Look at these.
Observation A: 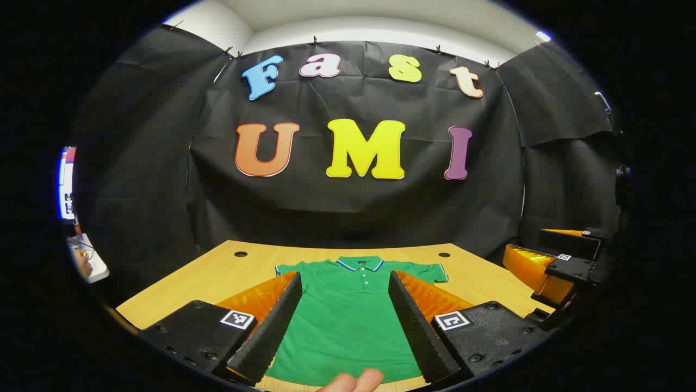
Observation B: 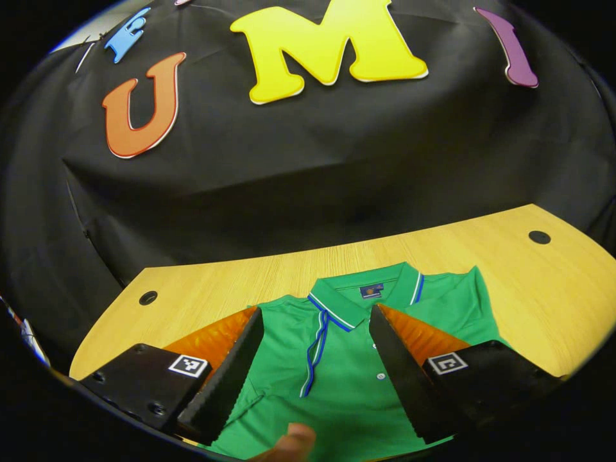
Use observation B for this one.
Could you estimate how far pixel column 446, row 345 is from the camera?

Roughly 7.0 cm.

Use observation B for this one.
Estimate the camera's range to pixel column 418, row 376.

Roughly 5.5 cm.

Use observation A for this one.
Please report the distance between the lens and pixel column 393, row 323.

Roughly 25.1 cm.

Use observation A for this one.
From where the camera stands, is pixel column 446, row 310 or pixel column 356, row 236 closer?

Pixel column 446, row 310.

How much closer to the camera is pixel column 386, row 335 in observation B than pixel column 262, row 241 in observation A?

59.7 cm.

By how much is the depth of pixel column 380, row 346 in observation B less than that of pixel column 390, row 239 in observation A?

61.2 cm.

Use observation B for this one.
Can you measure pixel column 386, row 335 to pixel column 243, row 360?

Roughly 8.6 cm.

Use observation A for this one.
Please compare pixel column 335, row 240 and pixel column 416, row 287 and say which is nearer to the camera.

Pixel column 416, row 287.

